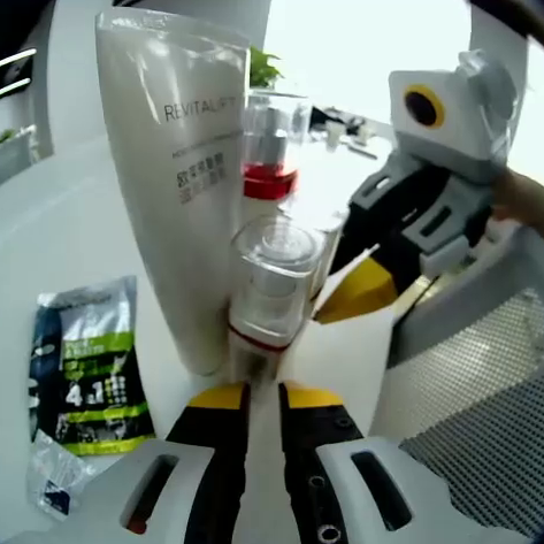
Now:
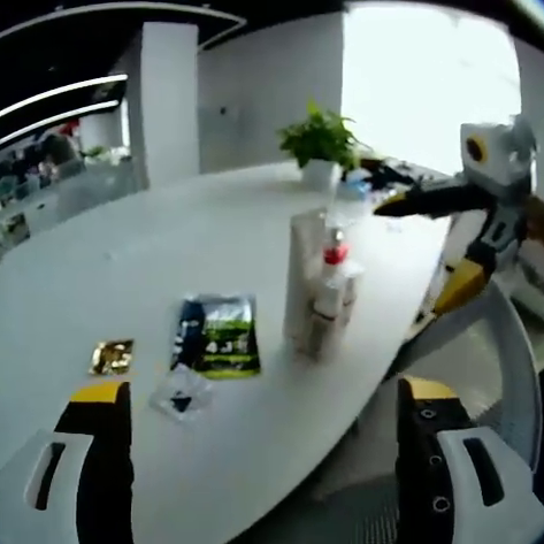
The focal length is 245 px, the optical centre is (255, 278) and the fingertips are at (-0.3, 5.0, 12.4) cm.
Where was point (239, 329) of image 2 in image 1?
[112, 352]
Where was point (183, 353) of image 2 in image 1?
[41, 409]
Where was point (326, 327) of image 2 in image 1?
[268, 362]
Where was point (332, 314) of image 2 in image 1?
[277, 340]
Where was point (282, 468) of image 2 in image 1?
out of view
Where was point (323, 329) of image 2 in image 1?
[265, 366]
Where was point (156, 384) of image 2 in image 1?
[27, 466]
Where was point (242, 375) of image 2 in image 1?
[128, 446]
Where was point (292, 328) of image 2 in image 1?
[194, 357]
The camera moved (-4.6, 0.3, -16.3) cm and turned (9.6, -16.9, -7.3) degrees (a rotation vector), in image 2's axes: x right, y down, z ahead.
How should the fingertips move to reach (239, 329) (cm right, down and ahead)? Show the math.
In image 1: (112, 352)
Lens distortion: too large to triangulate
Depth by eye ≈ 33.8 cm
Right of the camera = (x − centre x) × depth / focal length = (239 − 255) × 33.8 / 245 = -2.2 cm
Down from the camera = (y − centre y) × depth / focal length = (329 − 278) × 33.8 / 245 = 7.0 cm
From the fingertips = (right, down, depth) − fingertips = (-2.2, 7.0, 33.8) − (-0.3, 5.0, 12.4) = (-1.9, 2.0, 21.4) cm
If I closed now, would that point be between the fingertips? no
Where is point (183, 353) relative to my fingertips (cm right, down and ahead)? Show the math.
In image 1: (41, 409)
Lens distortion: too large to triangulate
Depth by eye ≈ 30.4 cm
Right of the camera ≈ -9.6 cm
Down from the camera ≈ 10.0 cm
From the fingertips = (right, down, depth) − fingertips = (-9.6, 10.0, 30.4) − (-0.3, 5.0, 12.4) = (-9.3, 5.0, 18.0) cm
If I closed now, would that point be between the fingertips? no
